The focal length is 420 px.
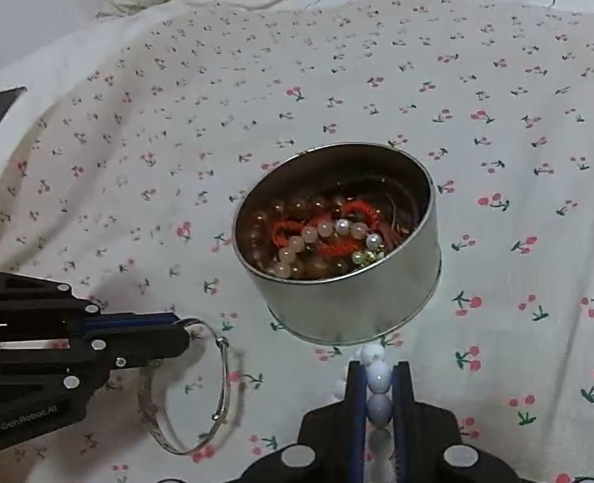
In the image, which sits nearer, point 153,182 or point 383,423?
point 383,423

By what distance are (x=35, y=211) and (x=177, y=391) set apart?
0.303 meters

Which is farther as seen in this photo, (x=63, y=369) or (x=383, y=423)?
(x=63, y=369)

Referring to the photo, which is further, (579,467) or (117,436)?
(117,436)

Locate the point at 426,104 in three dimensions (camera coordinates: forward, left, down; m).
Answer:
(0.298, -0.096, -0.107)

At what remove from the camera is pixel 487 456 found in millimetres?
69

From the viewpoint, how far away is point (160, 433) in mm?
199

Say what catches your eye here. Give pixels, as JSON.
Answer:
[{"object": "bangle", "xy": [221, 383]}, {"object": "white bead bracelet", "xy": [380, 412]}]

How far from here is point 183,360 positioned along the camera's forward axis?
0.224 meters

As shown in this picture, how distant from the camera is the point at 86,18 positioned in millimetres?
667

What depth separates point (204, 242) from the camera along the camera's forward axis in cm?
27.4

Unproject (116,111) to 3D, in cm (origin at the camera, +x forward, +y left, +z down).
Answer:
(46.3, 22.6, -15.9)

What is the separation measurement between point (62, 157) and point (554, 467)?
0.499 metres

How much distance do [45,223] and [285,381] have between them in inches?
13.66

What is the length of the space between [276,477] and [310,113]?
11.79 inches

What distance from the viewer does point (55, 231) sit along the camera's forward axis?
0.398m

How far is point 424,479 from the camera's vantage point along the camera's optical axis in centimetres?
6.9

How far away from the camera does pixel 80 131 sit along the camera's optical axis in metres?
0.429
